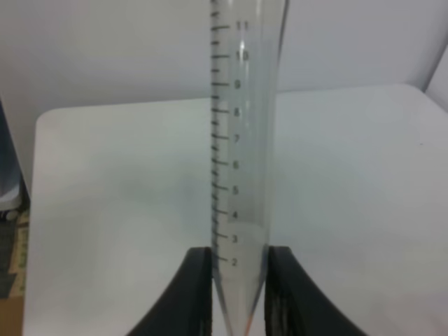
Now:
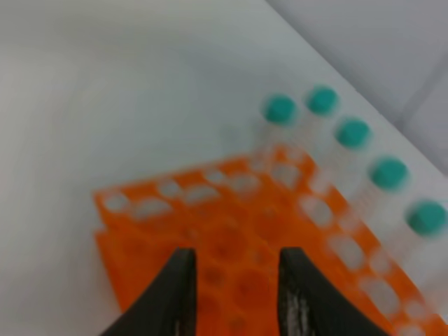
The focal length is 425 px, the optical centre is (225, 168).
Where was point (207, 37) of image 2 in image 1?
[414, 179]
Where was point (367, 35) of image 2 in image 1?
out of view
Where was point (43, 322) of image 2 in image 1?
out of view
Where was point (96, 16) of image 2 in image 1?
[306, 156]
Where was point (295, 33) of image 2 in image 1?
out of view
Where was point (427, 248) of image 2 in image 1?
out of view
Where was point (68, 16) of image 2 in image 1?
[283, 156]
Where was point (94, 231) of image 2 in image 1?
out of view
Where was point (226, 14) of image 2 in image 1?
[425, 152]
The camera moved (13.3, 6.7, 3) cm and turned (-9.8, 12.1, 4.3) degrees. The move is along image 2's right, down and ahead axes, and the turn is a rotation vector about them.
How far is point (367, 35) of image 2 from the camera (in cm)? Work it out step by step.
Same point in image 1: out of view, so can't triangulate
Depth by eye ≈ 50.1 cm
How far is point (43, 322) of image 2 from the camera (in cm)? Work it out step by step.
Same point in image 1: out of view, so can't triangulate
Depth by eye ≈ 26.8 cm
